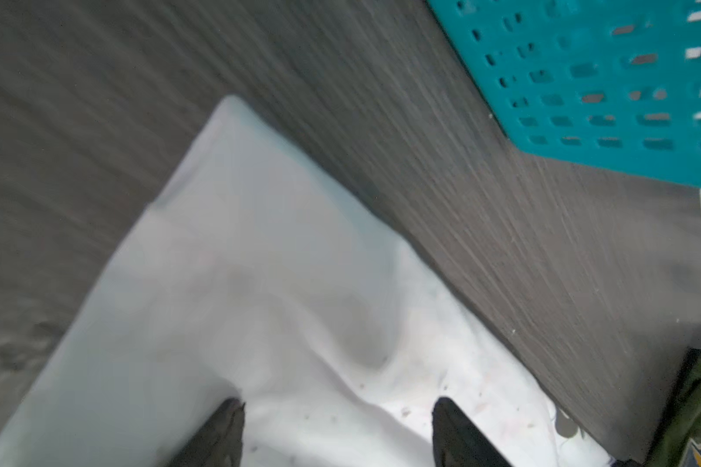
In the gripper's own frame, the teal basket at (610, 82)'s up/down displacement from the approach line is 9.1 cm up.
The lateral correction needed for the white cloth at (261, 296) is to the left.
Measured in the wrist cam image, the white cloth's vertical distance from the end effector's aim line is 3.0 cm up.
